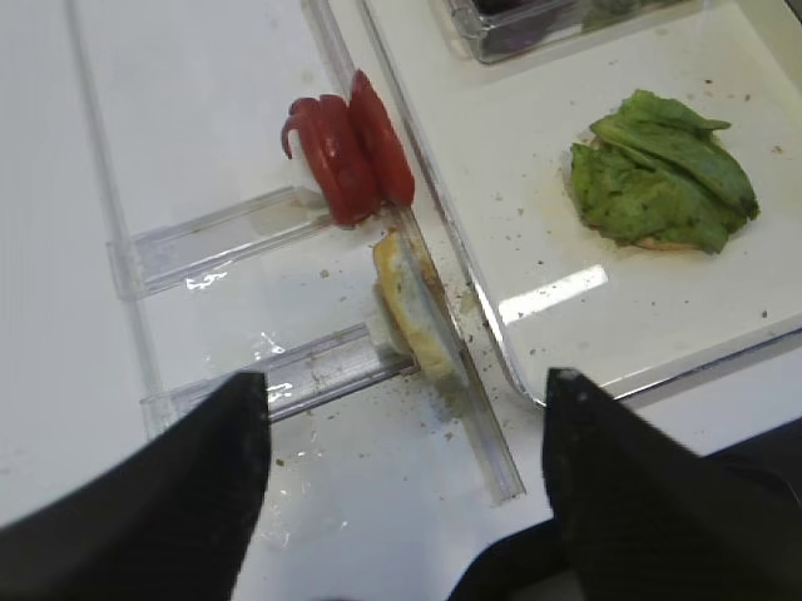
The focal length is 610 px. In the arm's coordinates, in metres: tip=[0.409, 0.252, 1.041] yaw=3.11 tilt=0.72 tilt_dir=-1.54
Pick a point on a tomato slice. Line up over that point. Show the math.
Tomato slice: at (369, 115)
Spot straight below the gripper: (423, 462)
Offset right in the image ≈ -0.026 m
Offset up in the image ≈ 0.180 m
Image right, in the arm's axes = (cos(yaw), sin(yaw)) = (cos(3.11), sin(3.11)) = (-1.000, 0.032)
Image up, in the arm's axes = (-sin(yaw), cos(yaw)) = (-0.032, -1.000)
Move = offset right × image right + offset up × image up = -0.026 × (-1.000, 0.032) + 0.180 × (-0.032, -1.000) = (0.020, -0.181) m
Target = tip + move = (0.409, 0.252) + (0.020, -0.181) = (0.429, 0.071) m
Distance to move = √(0.020² + (-0.181)²) = 0.182 m
Lined up already (within 0.02 m)? 0.182 ≥ 0.02, so no
